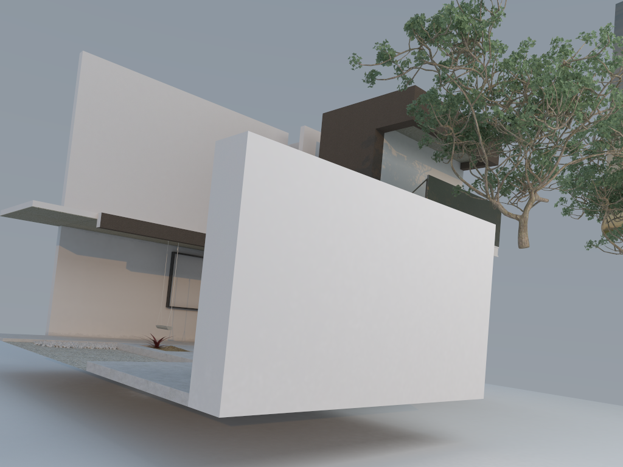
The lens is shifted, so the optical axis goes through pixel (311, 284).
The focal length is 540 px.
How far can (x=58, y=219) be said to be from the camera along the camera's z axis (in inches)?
389

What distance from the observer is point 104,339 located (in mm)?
10822

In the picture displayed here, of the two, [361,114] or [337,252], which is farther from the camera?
[361,114]

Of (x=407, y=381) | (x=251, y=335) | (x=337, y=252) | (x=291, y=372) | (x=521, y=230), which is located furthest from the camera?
(x=521, y=230)

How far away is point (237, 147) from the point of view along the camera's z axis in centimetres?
454

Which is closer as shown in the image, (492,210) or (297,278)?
(297,278)

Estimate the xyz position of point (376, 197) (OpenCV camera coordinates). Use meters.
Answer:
(0.68, -0.90, 5.60)

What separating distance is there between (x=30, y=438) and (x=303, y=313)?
10.5 ft

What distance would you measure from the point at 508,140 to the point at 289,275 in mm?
7321

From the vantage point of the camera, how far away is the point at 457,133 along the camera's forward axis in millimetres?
9067

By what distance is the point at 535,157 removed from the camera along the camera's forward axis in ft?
30.4

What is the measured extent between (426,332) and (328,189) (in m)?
2.20

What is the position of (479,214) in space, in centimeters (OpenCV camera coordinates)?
(396, -163, 1264)

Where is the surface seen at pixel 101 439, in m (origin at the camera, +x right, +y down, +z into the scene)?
(-2.26, 1.67, 5.78)

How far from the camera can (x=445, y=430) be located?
8.09 metres

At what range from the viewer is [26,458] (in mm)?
4883

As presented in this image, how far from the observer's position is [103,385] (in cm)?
936

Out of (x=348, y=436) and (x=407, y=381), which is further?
(x=348, y=436)

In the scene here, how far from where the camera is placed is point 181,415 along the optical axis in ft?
24.5

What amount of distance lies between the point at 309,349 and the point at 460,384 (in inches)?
106

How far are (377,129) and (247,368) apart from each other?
28.3 feet

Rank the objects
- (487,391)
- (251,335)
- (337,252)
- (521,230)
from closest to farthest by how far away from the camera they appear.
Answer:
(251,335)
(337,252)
(521,230)
(487,391)

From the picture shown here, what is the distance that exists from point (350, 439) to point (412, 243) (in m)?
2.68
